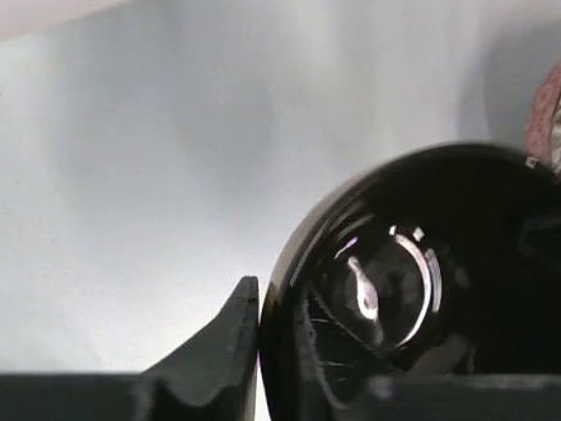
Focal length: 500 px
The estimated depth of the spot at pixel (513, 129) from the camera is 31.7 centimeters.
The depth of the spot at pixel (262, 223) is 28.6 centimeters.
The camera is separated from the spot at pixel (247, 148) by 27.5 centimeters.
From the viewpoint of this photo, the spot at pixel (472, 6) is 29.2 centimeters away.
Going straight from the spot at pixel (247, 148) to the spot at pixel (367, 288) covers 12.4 centimeters.
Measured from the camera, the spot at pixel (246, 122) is 27.2 centimeters away.
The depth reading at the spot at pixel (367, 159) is 29.5 centimeters.
